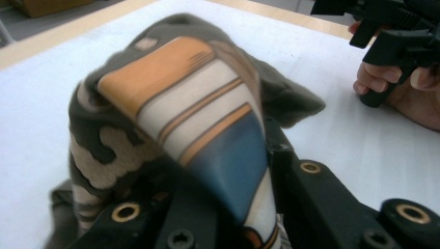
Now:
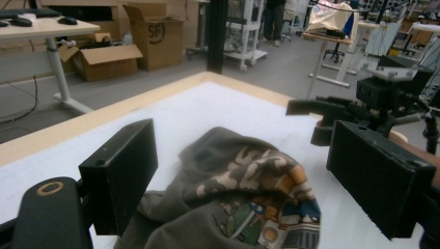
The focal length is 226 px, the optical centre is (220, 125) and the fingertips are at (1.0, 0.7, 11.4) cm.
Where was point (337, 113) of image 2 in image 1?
[389, 13]
